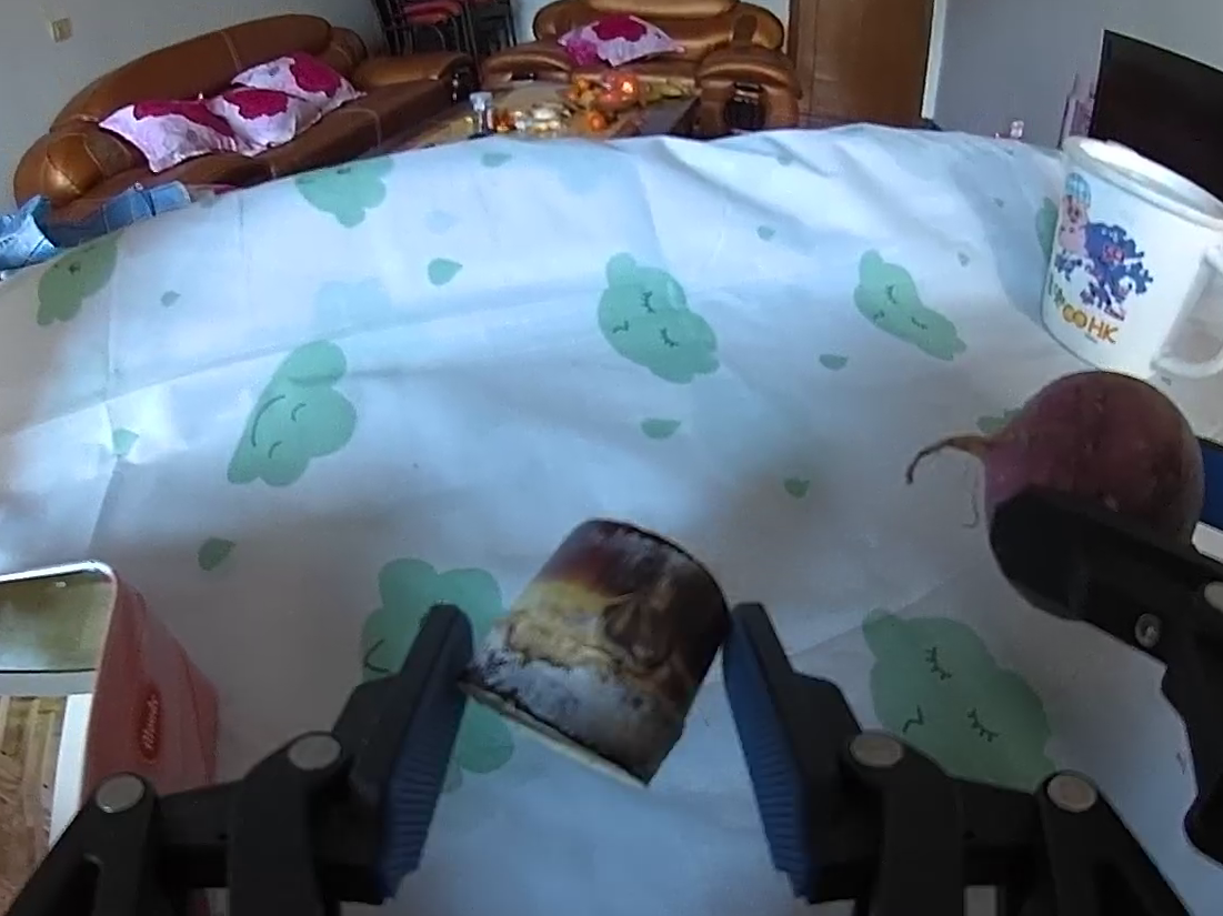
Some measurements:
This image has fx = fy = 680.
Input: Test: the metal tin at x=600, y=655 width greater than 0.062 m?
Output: No.
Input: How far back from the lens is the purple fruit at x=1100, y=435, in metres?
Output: Approximately 0.101 m.
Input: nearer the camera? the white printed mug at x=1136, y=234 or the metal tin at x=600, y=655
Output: The metal tin.
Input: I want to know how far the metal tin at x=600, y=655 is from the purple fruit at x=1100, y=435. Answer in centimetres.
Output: Approximately 9.8 cm.
